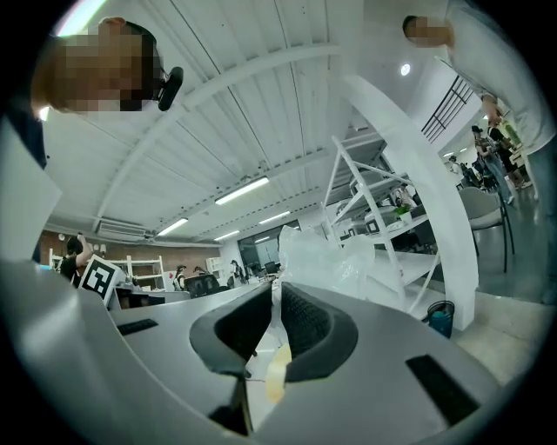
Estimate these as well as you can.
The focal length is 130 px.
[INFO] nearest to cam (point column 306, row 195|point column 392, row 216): point column 392, row 216
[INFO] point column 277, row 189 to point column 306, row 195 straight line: 4.3 feet
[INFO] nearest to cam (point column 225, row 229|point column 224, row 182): point column 224, row 182
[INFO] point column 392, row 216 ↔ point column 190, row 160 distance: 9.5 feet
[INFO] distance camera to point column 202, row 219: 12.6 feet
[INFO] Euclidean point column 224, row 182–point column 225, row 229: 8.9 feet
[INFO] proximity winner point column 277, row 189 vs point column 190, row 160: point column 190, row 160
